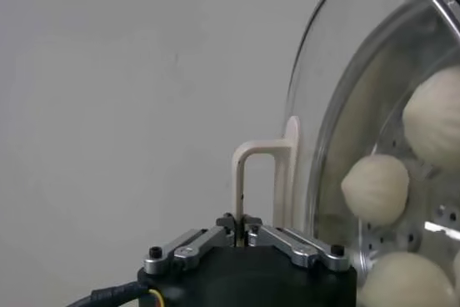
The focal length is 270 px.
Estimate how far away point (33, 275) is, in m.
0.567
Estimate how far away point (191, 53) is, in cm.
50.8
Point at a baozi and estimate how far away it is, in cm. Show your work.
Position in the image: (375, 183)
Endpoints: (358, 217), (396, 159)
Apparent size = sqrt((396 - 358)^2 + (217 - 159)^2) = 69 px
Real size: about 7.2 cm
Distance = focal length * real size / apparent size = 270 * 7.2 / 69 = 28.2 cm
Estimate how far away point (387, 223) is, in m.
0.291
